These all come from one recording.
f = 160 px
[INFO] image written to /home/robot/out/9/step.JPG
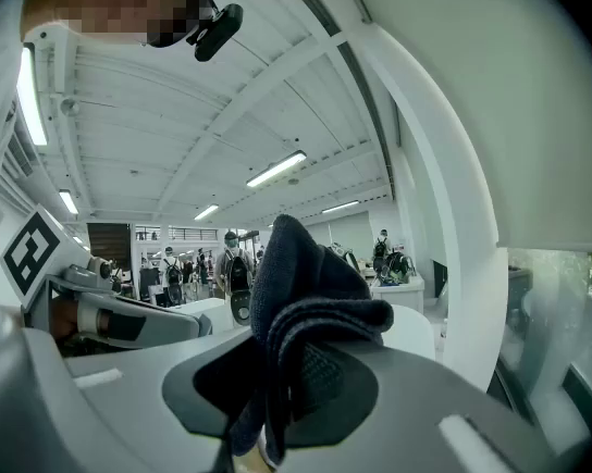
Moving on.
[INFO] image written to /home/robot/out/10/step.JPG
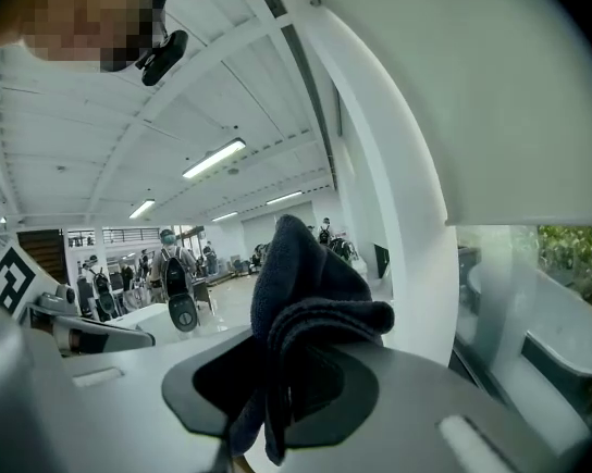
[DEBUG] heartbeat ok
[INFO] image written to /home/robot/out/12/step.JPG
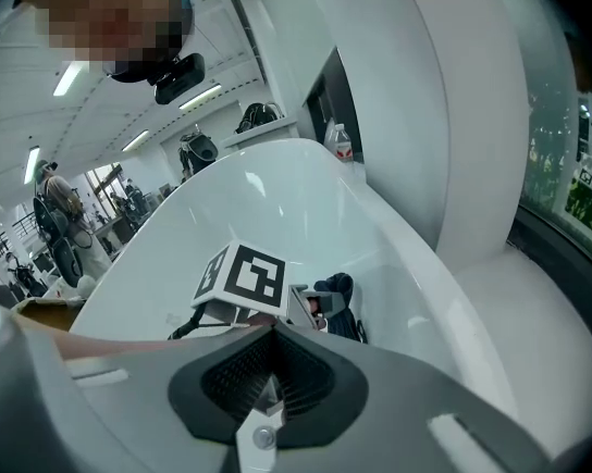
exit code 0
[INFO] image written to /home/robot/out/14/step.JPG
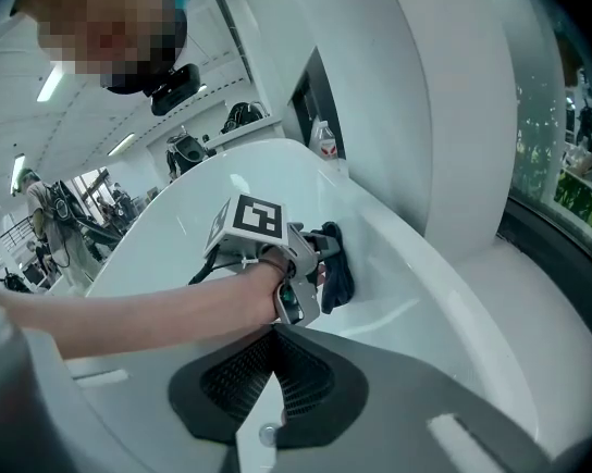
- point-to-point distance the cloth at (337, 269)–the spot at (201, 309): 0.20 m.
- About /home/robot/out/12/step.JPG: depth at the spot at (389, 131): 0.18 m.
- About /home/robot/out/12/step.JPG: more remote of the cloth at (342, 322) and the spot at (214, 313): The cloth at (342, 322).
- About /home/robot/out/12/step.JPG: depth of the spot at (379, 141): 0.22 m.
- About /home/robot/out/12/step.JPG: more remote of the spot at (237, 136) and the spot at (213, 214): The spot at (237, 136).
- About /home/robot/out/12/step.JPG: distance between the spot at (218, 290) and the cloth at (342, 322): 0.19 m.
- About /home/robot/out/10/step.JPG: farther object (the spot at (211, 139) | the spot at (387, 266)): The spot at (211, 139).
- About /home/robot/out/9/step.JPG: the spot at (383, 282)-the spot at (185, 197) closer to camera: The spot at (383, 282).
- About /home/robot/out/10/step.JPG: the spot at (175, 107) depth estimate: 1.26 m.
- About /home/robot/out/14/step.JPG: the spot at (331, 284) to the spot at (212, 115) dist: 5.93 m.
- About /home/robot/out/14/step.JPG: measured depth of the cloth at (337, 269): 0.26 m.
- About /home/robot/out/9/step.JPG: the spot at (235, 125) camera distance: 1.78 m.
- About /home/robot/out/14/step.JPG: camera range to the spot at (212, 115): 4.00 m.
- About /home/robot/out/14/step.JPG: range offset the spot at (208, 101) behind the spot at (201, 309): 3.58 m.
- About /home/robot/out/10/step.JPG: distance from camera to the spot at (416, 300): 0.48 m.
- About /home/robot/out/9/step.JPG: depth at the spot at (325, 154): 2.80 m.
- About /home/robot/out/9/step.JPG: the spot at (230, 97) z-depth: 1.35 m.
